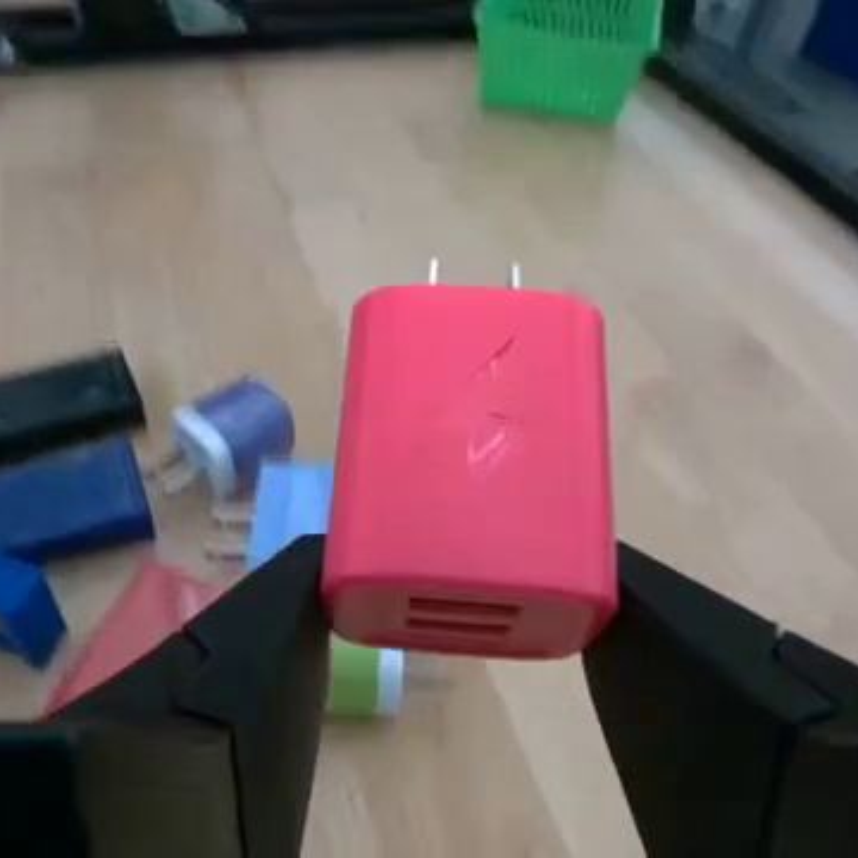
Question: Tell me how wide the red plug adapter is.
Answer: Somewhere near 0.029 metres.

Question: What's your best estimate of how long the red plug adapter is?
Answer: Around 0.043 metres, longest side.

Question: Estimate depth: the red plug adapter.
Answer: 0.078 metres, roughly.

